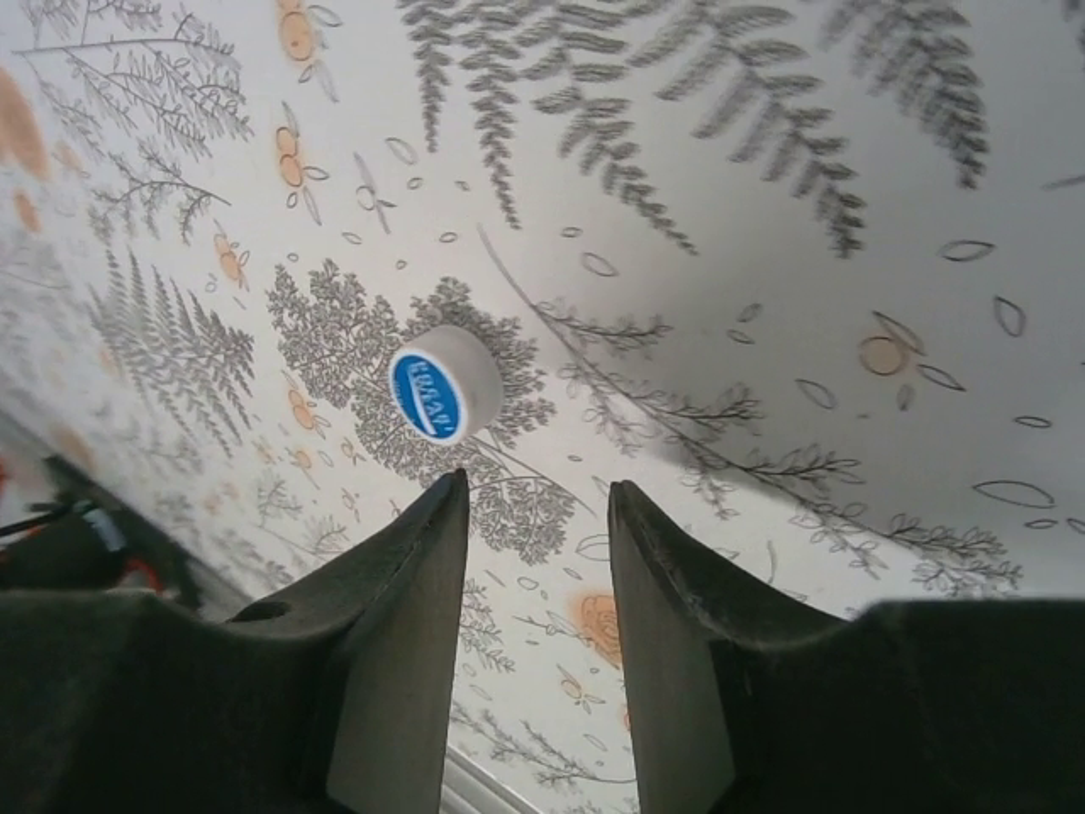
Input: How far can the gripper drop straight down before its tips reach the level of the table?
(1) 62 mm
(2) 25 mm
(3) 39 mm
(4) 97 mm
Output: 2
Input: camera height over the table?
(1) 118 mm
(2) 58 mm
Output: 1
